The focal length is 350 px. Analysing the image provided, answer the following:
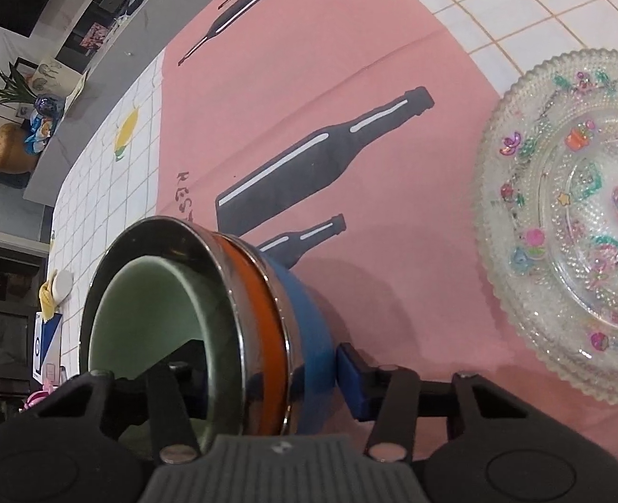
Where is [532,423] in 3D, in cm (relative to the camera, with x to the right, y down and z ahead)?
(4.9, 3.6, 5.9)

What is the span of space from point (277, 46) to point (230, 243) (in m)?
0.238

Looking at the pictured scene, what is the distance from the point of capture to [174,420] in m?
0.065

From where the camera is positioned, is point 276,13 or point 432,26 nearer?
point 432,26

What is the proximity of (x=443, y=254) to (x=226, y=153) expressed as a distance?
0.198m

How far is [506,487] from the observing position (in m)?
0.043

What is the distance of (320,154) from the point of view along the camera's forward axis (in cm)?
22.6

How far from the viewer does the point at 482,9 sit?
0.575 ft

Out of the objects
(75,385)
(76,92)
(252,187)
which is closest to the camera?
(75,385)

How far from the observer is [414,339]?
0.545 ft

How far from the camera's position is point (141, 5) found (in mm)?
1085

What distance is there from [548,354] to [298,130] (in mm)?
206

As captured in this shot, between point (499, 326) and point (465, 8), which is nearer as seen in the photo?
point (499, 326)

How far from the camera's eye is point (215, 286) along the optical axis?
0.372 feet

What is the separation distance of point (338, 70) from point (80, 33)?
1.844 metres

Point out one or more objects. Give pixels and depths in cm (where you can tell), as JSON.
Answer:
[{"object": "patterned glass plate", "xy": [585, 231]}, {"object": "pink mat", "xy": [338, 88], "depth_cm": 23.0}]

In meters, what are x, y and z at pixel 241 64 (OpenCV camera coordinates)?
(-0.062, -0.181, 0.306)

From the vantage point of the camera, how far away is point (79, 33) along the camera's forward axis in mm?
1276
